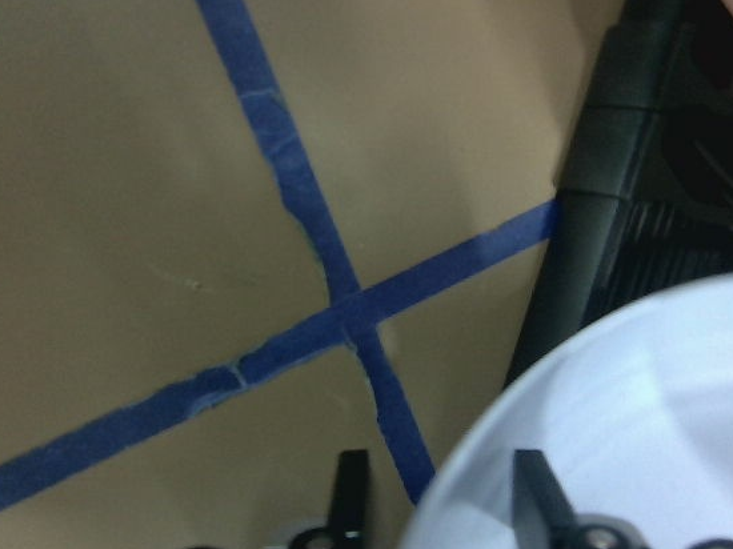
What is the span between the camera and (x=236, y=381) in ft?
0.558

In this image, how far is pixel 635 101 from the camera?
0.179 metres

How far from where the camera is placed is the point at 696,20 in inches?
6.87

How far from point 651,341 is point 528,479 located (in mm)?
55

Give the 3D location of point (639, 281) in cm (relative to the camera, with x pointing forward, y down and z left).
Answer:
(18.7, 0.2, -8.4)

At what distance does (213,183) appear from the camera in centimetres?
16.1

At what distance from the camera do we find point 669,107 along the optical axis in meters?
0.178

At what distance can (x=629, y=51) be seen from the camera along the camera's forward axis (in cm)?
17.9

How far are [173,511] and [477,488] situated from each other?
3.24 inches

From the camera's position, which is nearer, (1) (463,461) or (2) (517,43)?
(1) (463,461)

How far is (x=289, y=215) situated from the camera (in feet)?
0.547

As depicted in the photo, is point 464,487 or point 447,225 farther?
point 447,225

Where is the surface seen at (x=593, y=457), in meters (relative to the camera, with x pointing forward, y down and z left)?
(0.172, 0.052, -0.064)

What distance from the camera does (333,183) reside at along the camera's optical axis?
0.553ft

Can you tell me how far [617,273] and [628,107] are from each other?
5.0 cm

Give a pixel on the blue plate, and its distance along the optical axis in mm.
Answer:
[653, 425], 177 mm
